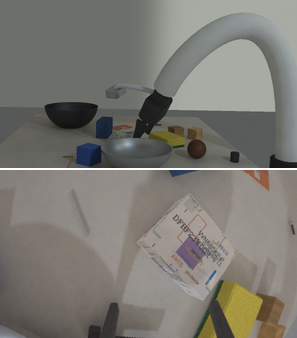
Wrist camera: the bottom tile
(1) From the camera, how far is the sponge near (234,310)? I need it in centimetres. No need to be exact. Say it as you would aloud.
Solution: Sixteen centimetres
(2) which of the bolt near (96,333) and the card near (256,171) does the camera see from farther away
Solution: The card
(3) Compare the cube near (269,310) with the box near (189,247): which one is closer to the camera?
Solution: The box
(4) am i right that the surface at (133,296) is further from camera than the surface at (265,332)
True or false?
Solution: False
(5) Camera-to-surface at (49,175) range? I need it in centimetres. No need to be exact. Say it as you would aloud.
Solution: Fourteen centimetres
